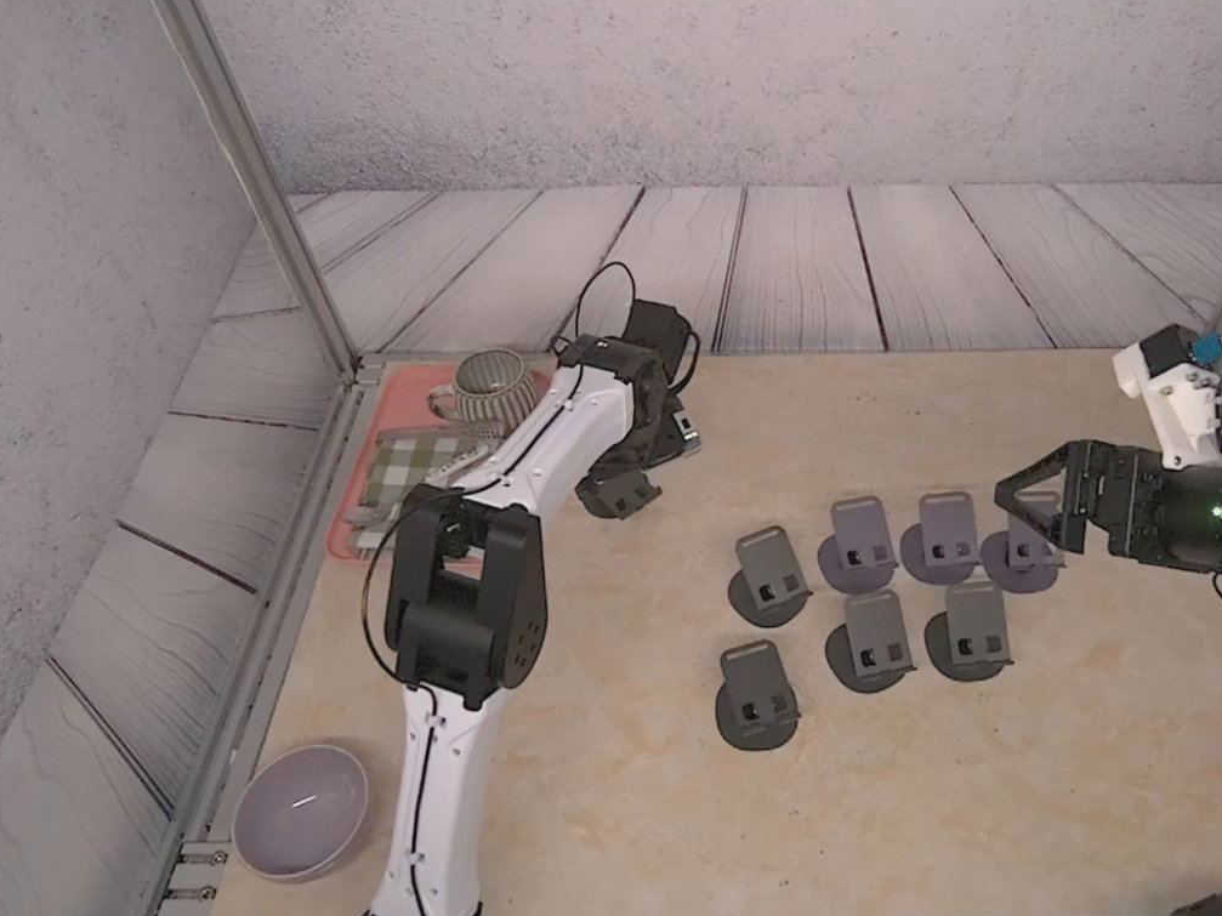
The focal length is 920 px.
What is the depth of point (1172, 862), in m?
0.818
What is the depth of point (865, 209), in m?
1.103
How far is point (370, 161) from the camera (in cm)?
105.3
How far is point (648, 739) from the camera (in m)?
0.900
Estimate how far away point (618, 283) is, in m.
1.192
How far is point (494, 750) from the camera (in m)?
0.617
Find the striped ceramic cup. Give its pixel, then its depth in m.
(486, 386), 1.180 m
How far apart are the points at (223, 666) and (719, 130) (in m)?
0.800
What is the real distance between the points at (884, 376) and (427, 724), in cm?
78.3
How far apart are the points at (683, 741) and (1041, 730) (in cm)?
35.1
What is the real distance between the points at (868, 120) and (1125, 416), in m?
0.509
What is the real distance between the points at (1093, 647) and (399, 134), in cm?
93.7
